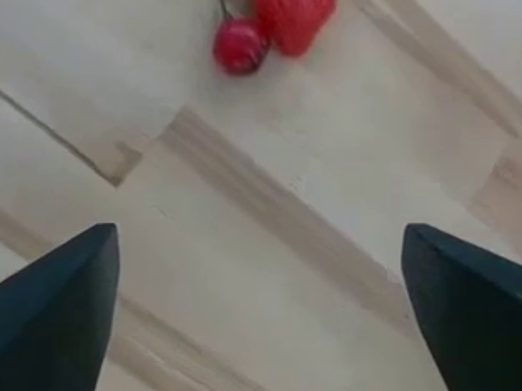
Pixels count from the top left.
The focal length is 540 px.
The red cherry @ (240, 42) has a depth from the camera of 0.208 meters.
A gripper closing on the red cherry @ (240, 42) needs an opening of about 0.021 meters.
